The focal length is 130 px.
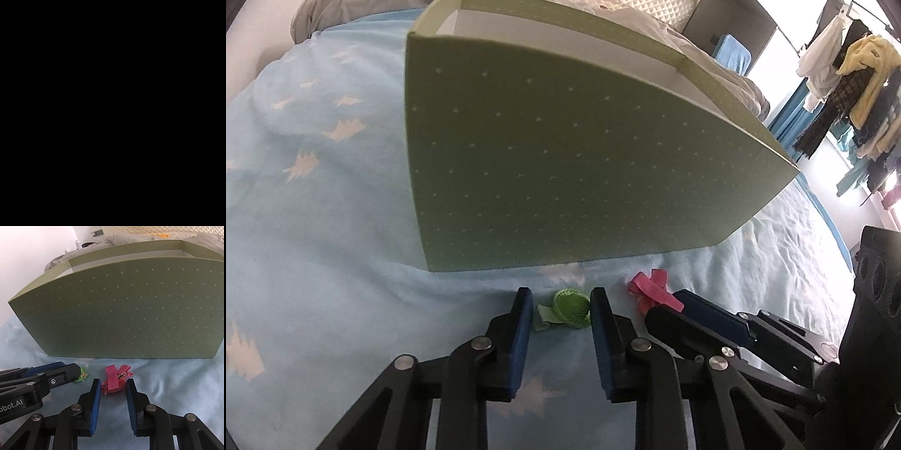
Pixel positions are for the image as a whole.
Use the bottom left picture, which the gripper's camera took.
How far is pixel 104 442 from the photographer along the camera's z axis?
0.279 feet

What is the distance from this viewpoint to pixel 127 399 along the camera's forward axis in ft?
0.334

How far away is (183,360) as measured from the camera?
0.420 feet

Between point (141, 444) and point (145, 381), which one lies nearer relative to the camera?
point (141, 444)

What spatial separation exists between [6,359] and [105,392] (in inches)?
10.06

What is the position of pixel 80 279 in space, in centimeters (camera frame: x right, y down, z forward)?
(-2.3, -4.3, 8.8)

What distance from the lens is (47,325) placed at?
0.447ft

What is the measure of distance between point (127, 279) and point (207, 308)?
6.3 cm

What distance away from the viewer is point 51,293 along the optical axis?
4.03 inches

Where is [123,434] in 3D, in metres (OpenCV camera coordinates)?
(0.010, 0.079, 0.088)

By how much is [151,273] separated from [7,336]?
0.431 m

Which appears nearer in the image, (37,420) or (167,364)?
(37,420)

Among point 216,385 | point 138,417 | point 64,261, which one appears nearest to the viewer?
point 138,417

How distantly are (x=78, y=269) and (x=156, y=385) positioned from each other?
26.2cm

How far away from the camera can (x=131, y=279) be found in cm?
8.0

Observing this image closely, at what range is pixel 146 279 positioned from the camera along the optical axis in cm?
7.8

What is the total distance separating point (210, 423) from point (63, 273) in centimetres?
31.5

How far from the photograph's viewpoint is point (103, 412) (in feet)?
0.352

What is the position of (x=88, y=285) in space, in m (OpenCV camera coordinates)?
(-0.017, -0.039, 0.090)

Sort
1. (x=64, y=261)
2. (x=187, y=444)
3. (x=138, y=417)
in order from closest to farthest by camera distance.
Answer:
(x=187, y=444), (x=138, y=417), (x=64, y=261)

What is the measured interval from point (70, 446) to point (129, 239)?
2.386 feet

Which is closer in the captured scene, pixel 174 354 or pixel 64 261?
pixel 174 354

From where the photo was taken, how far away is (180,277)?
0.070 metres
